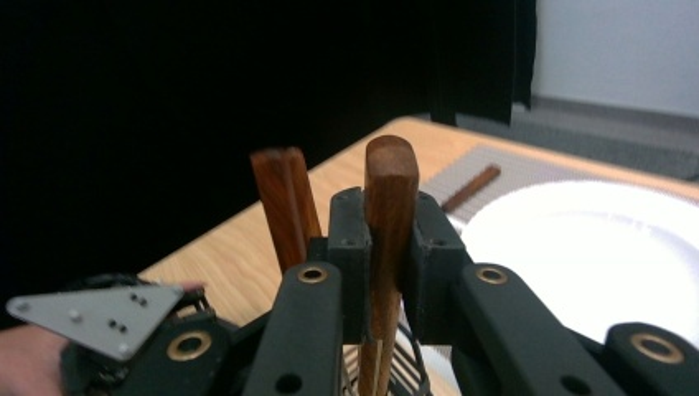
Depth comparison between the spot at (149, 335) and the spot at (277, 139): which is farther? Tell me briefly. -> The spot at (277, 139) sits farther back.
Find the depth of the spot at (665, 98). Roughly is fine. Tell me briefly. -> Approximately 1.4 metres.
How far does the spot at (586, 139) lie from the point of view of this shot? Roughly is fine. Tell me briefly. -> 1.5 metres from the camera.
